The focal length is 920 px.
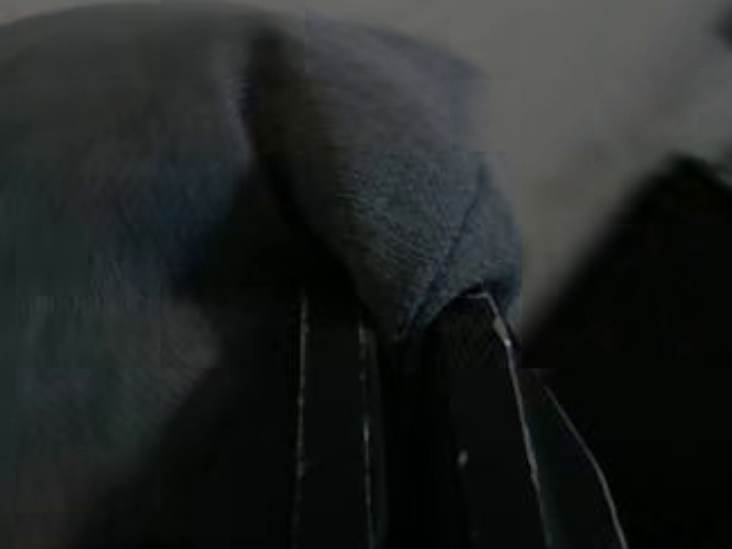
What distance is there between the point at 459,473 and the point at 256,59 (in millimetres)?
61

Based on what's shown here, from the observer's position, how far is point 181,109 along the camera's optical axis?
10.4cm

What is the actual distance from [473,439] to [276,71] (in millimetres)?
56

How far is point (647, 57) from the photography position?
825 mm

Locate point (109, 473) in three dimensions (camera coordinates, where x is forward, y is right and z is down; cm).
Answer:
(8.9, -2.4, 1.9)

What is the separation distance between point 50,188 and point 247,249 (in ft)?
0.07

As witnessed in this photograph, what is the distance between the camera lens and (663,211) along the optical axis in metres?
0.86

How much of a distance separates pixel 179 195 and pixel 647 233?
0.82m

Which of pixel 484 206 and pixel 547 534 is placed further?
pixel 484 206

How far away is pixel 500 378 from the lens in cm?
7.9

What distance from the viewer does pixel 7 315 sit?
0.09 m

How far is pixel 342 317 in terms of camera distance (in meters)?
0.09

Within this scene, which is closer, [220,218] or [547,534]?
[547,534]

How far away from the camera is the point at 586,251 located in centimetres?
87.4

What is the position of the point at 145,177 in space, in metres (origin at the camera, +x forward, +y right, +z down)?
(0.096, -0.023, -0.010)

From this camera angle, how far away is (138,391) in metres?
0.09

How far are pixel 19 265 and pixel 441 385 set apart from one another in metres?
0.05

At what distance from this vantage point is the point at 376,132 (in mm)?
100

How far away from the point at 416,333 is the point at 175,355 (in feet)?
0.08

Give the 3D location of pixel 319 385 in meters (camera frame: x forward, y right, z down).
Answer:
(0.082, -0.004, 0.010)
